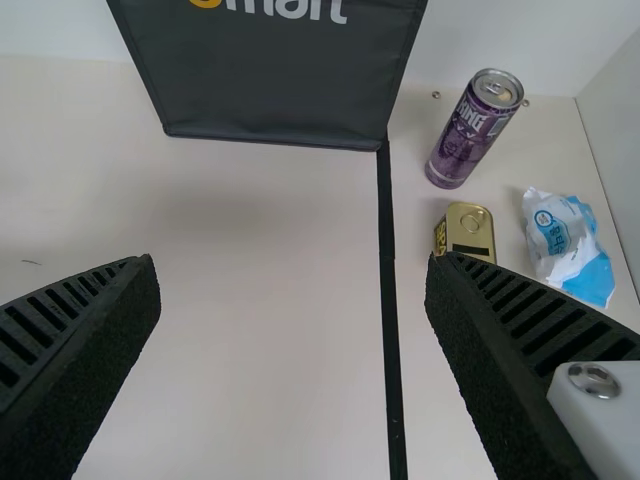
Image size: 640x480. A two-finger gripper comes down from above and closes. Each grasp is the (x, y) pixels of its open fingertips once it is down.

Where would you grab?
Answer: [[452, 92], [517, 126]]

